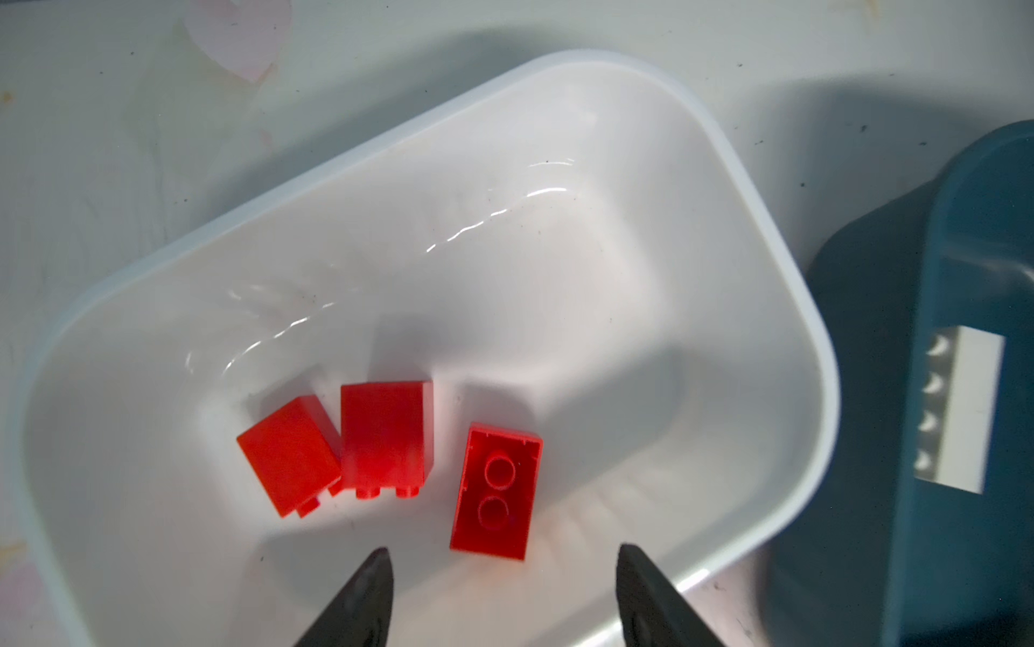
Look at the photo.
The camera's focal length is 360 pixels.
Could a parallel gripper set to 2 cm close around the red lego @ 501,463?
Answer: Nope.
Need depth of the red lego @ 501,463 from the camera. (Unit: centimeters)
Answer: 15.6 cm.
